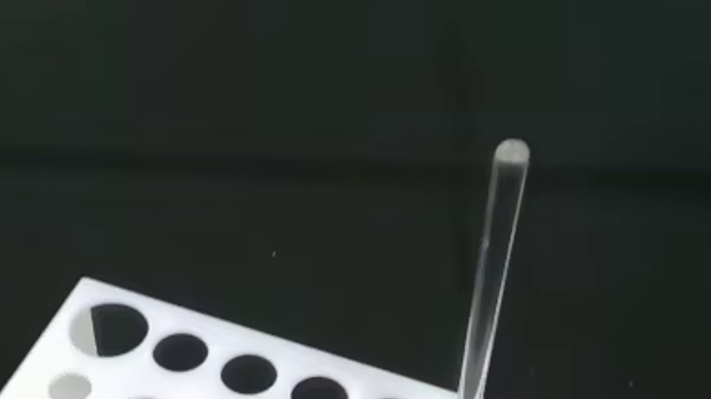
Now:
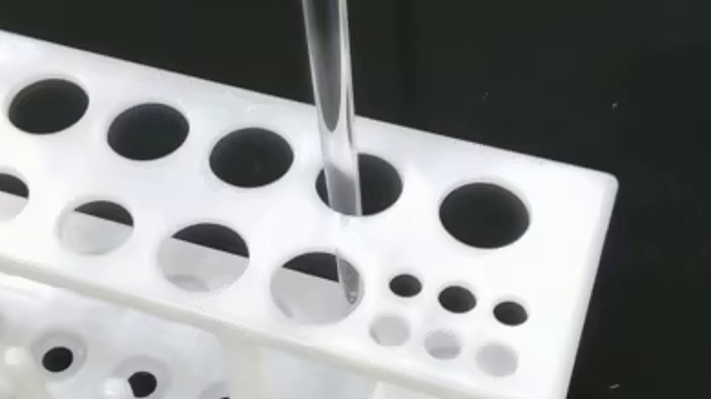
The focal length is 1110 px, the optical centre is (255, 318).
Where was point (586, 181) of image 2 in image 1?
out of view
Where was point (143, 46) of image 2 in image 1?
[273, 311]
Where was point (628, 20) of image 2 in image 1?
[641, 317]
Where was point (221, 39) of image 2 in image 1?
[333, 309]
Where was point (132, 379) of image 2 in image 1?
out of view
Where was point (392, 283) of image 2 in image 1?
out of view
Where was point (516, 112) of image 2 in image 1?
[559, 382]
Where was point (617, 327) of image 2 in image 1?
out of view
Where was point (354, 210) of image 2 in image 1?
out of view
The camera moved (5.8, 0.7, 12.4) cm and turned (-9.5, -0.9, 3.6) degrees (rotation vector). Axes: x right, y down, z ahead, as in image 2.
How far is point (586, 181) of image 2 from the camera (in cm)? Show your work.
Same point in image 1: out of view, so can't triangulate
Estimated depth ≈ 27.1 cm
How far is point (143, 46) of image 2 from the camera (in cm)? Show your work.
Same point in image 1: (273, 311)
Lens distortion: small
Without the rotation = (273, 311) rotated by (9.5, 0.9, -3.6) degrees = (285, 123)
Shift in x = 285 − 143 = 142 px
Pixels from centre = 285 − 255 = 30 px
Depth = (focal length × move right − pixels from centre × move ahead) / shift = (1110 × 5.8 − 30 × 12.4) / 142 = (6438 − 372) / 142 = 6066 / 142 = 42.7 cm
